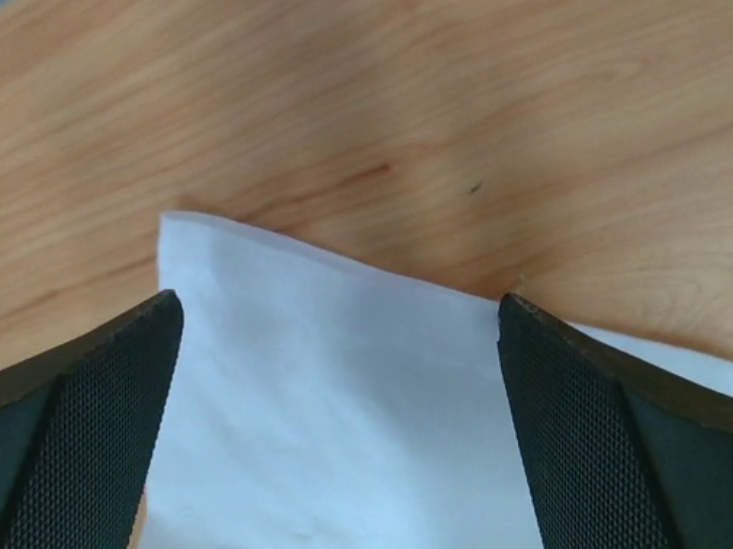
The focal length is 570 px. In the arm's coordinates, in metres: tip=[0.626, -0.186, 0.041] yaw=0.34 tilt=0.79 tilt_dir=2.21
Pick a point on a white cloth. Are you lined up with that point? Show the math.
White cloth: pixel (337, 442)
Where the gripper would land if lowered straight down: (355, 298)
Error right in the image ≈ -0.006 m
Error up in the image ≈ -0.047 m
Image right, in the arm's axes = (cos(yaw), sin(yaw)) = (cos(0.34), sin(0.34)) = (0.943, 0.333)
Image up, in the arm's axes = (-sin(yaw), cos(yaw)) = (-0.333, 0.943)
Move = error right × image right + error up × image up = -0.006 × (0.943, 0.333) + (-0.047) × (-0.333, 0.943) = (0.010, -0.046) m
New position = tip + move = (0.626, -0.186) + (0.010, -0.046) = (0.636, -0.232) m
Length of the move = √(0.010² + (-0.046)²) = 0.047 m
Lined up (within 0.02 m)? 0.047 ≥ 0.02, so no
